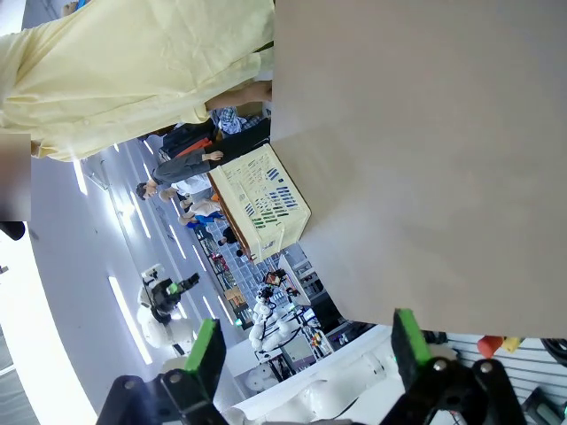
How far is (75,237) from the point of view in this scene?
304.4 centimetres

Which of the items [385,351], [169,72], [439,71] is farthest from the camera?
[385,351]

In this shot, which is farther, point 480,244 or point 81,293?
point 81,293

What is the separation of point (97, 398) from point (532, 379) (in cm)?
285.6

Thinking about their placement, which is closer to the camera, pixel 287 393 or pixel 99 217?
pixel 287 393

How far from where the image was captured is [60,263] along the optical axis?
8.270 feet

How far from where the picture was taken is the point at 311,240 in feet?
3.579

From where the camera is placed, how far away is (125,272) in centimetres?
408.5

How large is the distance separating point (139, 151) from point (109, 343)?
4152mm

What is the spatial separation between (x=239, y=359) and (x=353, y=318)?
17.355 ft

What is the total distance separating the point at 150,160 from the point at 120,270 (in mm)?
2544

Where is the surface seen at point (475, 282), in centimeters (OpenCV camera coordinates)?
(24.9, 8.1, 35.0)

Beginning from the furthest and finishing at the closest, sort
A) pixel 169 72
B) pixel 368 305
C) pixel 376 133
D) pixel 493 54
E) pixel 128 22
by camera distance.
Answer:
1. pixel 368 305
2. pixel 169 72
3. pixel 128 22
4. pixel 376 133
5. pixel 493 54

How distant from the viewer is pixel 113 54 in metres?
0.520

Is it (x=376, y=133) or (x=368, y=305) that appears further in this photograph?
(x=368, y=305)

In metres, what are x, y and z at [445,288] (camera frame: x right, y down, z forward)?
(0.245, 0.104, 0.426)

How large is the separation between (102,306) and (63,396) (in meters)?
1.244

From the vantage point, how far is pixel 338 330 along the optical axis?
3.954 meters

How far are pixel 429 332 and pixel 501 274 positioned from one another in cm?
59.0

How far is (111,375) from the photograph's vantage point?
8.091ft

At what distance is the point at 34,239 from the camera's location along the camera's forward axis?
221.7 cm

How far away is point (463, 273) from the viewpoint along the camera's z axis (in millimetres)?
367

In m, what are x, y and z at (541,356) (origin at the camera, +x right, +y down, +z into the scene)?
(0.465, 0.245, 0.391)
